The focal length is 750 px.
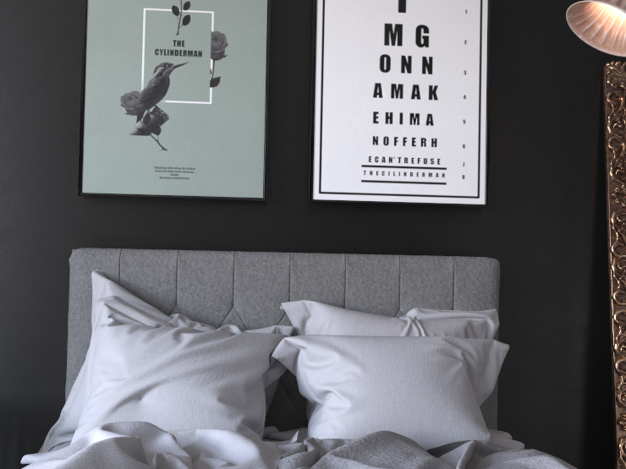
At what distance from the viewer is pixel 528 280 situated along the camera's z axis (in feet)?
10.9

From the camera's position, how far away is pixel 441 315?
307 cm

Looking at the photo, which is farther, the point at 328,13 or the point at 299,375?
the point at 328,13

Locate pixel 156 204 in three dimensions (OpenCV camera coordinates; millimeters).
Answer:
(-672, -126, 3225)

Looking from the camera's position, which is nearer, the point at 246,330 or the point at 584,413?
the point at 246,330

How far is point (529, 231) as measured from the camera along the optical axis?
3347mm

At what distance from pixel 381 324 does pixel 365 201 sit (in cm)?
59

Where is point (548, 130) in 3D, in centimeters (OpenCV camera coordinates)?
(106, -47, 338)

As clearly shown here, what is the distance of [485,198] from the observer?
329 cm

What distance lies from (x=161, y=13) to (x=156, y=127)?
49 cm

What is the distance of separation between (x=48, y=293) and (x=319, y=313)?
116cm

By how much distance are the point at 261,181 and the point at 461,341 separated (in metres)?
1.09

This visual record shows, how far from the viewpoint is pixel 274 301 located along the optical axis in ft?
10.1

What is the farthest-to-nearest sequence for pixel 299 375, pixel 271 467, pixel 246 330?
pixel 246 330 > pixel 299 375 > pixel 271 467

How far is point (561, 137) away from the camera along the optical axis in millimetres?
3381

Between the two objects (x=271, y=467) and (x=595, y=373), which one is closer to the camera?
(x=271, y=467)

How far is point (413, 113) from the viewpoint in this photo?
10.8 feet

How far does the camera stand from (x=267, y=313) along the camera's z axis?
306 cm

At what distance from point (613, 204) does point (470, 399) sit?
128 centimetres

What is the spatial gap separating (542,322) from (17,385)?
2.29m

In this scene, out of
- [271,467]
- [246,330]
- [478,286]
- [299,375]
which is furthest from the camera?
[478,286]

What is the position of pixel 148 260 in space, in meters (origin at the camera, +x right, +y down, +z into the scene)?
(-0.67, 0.11, 3.06)

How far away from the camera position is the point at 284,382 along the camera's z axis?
10.0 feet
